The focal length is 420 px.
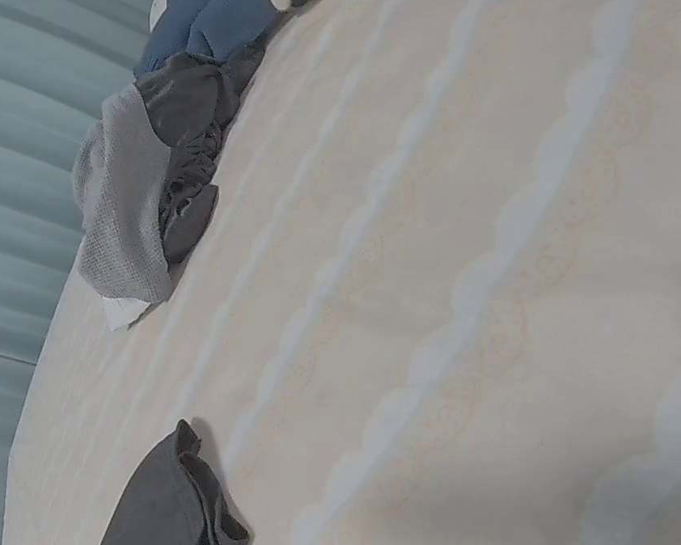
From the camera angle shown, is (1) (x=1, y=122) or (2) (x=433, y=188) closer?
(2) (x=433, y=188)

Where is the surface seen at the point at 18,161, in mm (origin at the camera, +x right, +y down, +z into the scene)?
(-1071, -464, 1222)

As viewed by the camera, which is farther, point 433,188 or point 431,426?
point 433,188

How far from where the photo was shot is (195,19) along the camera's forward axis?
1.273 ft

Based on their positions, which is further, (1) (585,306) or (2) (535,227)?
(2) (535,227)

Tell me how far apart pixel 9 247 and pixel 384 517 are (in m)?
1.677

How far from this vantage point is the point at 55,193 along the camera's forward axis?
4.345 feet

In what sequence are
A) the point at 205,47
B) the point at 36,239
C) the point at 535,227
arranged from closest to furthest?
the point at 535,227 → the point at 205,47 → the point at 36,239

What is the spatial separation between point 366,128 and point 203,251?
173mm

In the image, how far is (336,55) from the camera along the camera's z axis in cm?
30.0

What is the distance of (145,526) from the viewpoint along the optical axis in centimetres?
18.8

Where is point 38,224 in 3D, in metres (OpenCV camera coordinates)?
(-1.068, -0.241, 1.313)

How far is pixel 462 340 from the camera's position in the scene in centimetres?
14.2

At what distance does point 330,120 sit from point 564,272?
18.3cm

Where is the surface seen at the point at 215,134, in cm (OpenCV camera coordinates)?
(-11.3, -13.6, 39.9)

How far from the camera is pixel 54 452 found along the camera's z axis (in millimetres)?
525

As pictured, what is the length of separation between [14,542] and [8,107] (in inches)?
54.07

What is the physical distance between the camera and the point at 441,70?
210 millimetres

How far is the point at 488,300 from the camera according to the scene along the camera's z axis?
142 millimetres

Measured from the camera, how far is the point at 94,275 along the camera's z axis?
1.102ft

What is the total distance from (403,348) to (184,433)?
146 millimetres

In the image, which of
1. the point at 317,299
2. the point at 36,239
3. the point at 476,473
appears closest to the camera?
the point at 476,473

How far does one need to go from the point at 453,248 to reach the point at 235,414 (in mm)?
141
